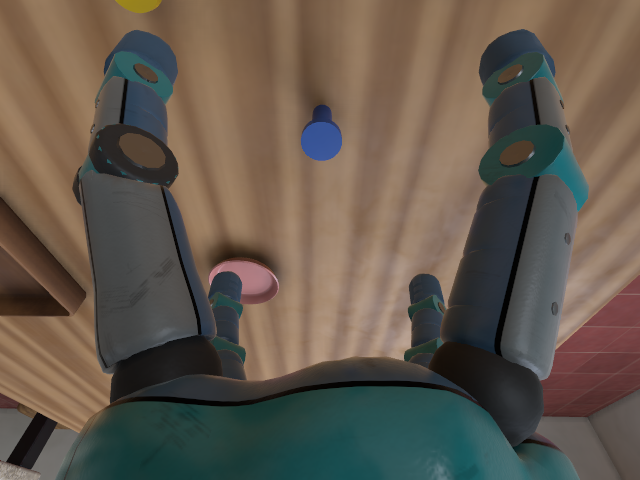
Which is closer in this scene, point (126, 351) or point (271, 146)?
point (126, 351)

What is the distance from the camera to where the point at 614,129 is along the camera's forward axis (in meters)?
0.19

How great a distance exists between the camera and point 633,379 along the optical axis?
2297 mm

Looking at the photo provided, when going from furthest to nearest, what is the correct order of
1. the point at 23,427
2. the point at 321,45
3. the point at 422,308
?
the point at 23,427, the point at 321,45, the point at 422,308

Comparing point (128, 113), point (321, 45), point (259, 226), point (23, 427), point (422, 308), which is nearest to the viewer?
point (128, 113)

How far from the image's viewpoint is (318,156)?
0.550 feet

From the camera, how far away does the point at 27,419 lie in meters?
2.92

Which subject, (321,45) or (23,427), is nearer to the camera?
(321,45)

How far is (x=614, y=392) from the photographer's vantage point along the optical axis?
2476mm

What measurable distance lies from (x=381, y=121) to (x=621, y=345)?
2687mm

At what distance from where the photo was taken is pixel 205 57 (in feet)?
0.55

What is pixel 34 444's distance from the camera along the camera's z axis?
1380 mm

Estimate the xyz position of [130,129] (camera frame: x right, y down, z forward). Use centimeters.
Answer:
(-3.8, -2.2, 6.0)

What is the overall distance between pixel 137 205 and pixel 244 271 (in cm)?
23.7

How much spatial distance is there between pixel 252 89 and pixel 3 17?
129 millimetres

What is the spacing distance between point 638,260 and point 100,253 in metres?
0.40

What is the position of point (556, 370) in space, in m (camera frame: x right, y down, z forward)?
(1.723, 0.951, 2.211)

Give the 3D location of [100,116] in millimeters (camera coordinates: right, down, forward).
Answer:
(-45, -25, 62)

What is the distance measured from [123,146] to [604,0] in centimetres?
22.3

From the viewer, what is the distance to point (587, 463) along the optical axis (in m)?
2.64

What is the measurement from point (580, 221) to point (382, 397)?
298 mm

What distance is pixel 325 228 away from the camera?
255 mm

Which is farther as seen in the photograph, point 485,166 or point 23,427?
point 23,427
